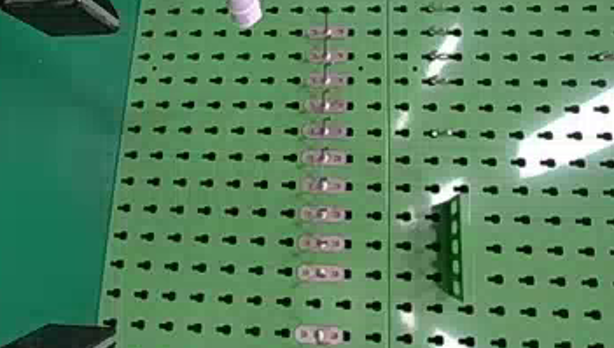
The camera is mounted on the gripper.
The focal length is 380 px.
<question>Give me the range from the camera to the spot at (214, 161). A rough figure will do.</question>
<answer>Approximately 0.69m</answer>
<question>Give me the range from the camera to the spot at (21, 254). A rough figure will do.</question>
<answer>Approximately 0.49m</answer>
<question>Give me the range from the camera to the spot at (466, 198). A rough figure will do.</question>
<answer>Approximately 0.58m</answer>
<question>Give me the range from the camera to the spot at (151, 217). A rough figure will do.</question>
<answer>Approximately 0.68m</answer>
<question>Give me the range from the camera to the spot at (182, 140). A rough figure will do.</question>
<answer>Approximately 0.70m</answer>
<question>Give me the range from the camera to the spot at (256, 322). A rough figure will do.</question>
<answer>Approximately 0.63m</answer>
